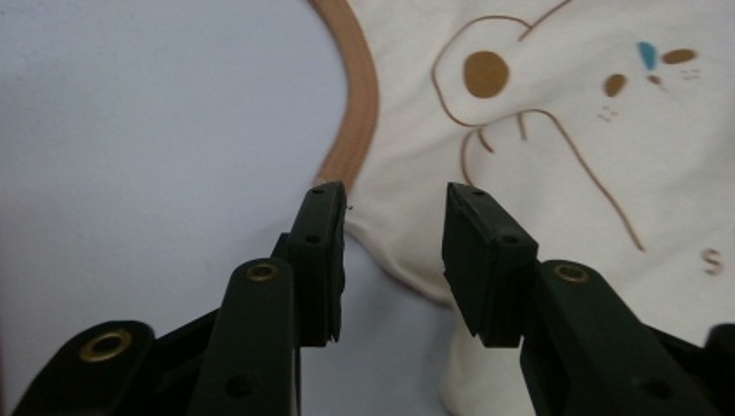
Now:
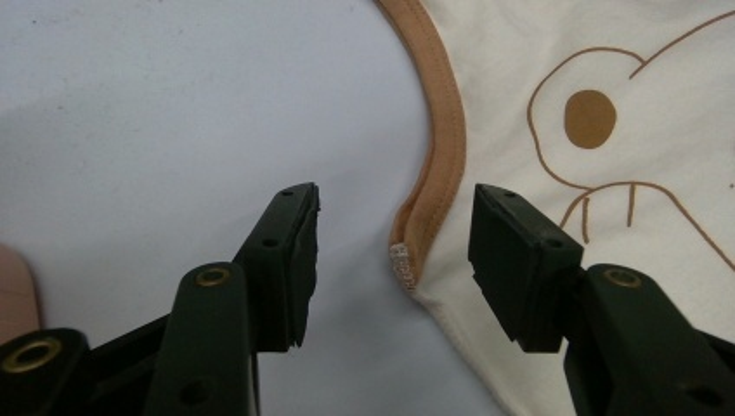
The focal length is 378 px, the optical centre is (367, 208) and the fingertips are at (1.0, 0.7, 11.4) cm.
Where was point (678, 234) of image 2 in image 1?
[558, 152]
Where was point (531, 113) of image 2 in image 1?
[435, 72]
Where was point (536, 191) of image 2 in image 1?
[442, 135]
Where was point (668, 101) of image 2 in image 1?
[552, 56]
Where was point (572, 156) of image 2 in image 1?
[472, 104]
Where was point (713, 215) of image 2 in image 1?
[587, 140]
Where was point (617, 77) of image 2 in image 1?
[508, 40]
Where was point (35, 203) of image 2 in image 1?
out of view
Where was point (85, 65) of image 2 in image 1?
[45, 45]
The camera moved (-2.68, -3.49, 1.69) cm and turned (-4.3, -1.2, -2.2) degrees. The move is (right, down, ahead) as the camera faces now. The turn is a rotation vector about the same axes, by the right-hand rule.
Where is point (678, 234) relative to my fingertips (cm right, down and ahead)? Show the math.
Match in image 1: (558, 152)
Lens distortion: small
Without the rotation = (558, 152) rotated by (4.3, 1.2, 2.2) degrees = (573, 130)
Disparity in x = 573 − 678 = -105 px
Pixels from centre = 573 − 367 = 206 px
Depth = (focal length × move right − pixels from centre × move ahead) / disparity = (378 × (-2.68) − 206 × 1.69) / (-105) = (-1013.04 − 348.14) / (-105) = -1361.18 / (-105) = 13.0 cm
Right of the camera = (x − centre x) × depth / focal length = (678 − 367) × 13.0 / 378 = 10.7 cm
Down from the camera = (y − centre y) × depth / focal length = (234 − 208) × 13.0 / 378 = 0.9 cm
Offset = (right, down, depth) − fingertips = (10.7, 0.9, 13.0) − (1.0, 0.7, 11.4) = (9.7, 0.2, 1.6) cm
Between the fingers? no
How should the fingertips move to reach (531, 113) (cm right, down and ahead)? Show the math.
Match in image 1: (435, 72)
Lens distortion: small
Without the rotation = (435, 72) rotated by (4.3, 1.2, 2.2) degrees = (451, 41)
Disparity in x = 451 − 531 = -80 px
Pixels from centre = 451 − 367 = 84 px
Depth = (focal length × move right − pixels from centre × move ahead) / disparity = (378 × (-2.68) − 84 × 1.69) / (-80) = (-1013.04 − 141.96) / (-80) = -1155 / (-80) = 14.4 cm
Right of the camera = (x − centre x) × depth / focal length = (531 − 367) × 14.4 / 378 = 6.2 cm
Down from the camera = (y − centre y) × depth / focal length = (113 − 208) × 14.4 / 378 = -3.6 cm
Offset = (right, down, depth) − fingertips = (6.2, -3.6, 14.4) − (1.0, 0.7, 11.4) = (5.2, -4.3, 3.0) cm
Between the fingers? no
